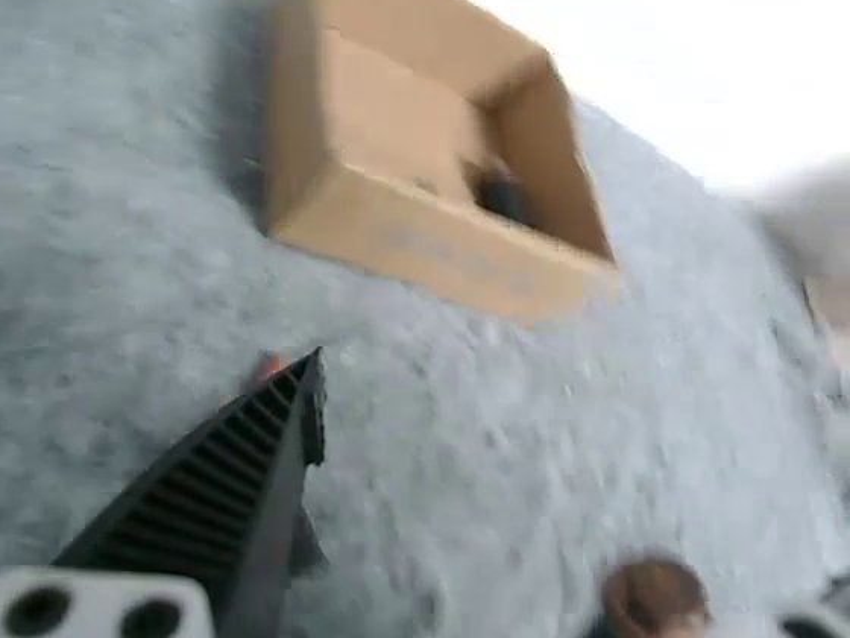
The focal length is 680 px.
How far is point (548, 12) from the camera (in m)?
0.45
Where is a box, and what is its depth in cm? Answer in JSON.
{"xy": [410, 234], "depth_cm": 26.3}
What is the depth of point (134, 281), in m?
0.22
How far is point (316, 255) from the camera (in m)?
0.27
